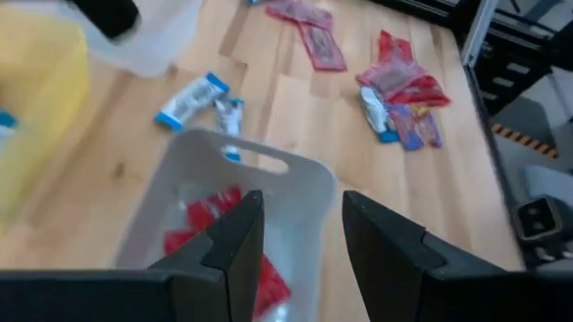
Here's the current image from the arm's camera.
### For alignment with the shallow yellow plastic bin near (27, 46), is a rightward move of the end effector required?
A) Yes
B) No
B

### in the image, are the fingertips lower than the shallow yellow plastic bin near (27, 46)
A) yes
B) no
A

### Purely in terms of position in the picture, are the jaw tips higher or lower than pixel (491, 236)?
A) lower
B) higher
B

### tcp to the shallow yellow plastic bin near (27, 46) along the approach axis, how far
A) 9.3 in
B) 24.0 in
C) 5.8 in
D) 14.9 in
A

